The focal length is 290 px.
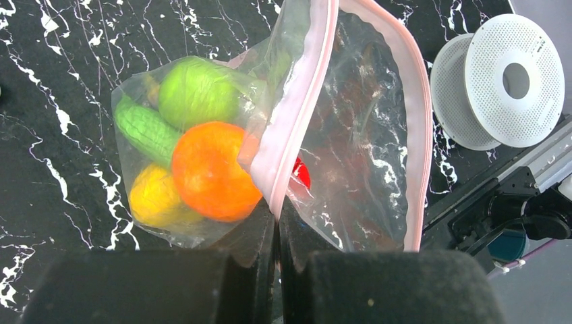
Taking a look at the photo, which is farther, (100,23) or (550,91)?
(550,91)

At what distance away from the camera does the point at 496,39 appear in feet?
1.37

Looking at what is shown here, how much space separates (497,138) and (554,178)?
0.25m

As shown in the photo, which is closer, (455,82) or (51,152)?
(51,152)

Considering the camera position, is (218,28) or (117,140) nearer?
(117,140)

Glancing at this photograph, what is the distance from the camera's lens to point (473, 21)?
0.49 metres

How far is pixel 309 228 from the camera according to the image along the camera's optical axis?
9.7 cm

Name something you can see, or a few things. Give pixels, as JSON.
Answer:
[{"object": "orange fruit", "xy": [212, 172]}, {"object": "green apple", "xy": [195, 91]}, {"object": "zipper", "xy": [301, 107]}]

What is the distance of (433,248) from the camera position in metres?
0.46

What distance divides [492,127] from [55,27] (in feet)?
1.89

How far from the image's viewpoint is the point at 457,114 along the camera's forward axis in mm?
438

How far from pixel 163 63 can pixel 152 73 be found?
0.02 m

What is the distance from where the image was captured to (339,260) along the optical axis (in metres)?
0.03

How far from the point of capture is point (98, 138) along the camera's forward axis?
1.099ft

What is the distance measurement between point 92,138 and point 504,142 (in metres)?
0.55

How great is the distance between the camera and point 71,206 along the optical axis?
0.33m

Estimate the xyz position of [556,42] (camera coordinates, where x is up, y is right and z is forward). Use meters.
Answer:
(0.228, 0.515, 0.540)

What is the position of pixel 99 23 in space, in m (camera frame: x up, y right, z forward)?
(0.166, -0.213, 0.338)
